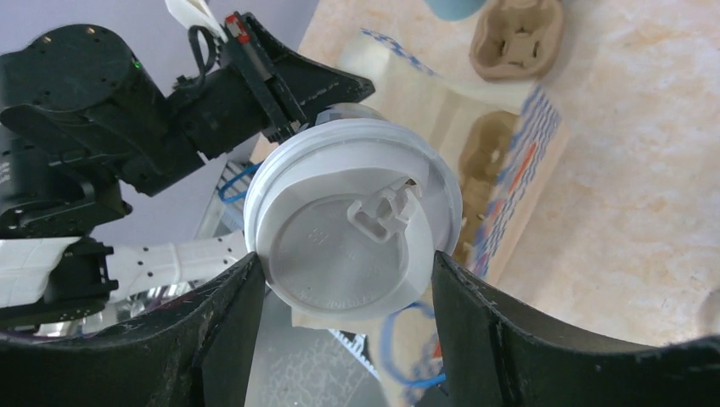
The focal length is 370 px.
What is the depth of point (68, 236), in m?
0.273
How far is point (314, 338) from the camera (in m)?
0.686
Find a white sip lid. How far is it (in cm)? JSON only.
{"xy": [353, 201], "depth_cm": 13.2}
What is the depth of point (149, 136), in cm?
23.9
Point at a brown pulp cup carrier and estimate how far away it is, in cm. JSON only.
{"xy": [518, 31], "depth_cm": 49.9}
